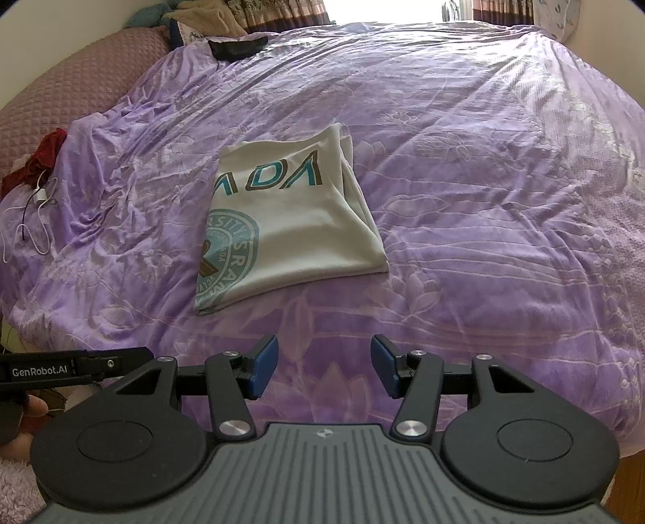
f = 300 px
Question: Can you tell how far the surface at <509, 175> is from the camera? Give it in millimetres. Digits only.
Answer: 361

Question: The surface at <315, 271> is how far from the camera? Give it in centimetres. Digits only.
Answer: 33.4

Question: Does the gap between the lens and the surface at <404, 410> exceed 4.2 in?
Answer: nope

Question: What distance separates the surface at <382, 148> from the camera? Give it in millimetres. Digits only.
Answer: 453

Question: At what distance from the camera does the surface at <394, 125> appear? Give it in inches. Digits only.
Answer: 19.3

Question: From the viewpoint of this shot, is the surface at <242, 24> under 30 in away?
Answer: nope

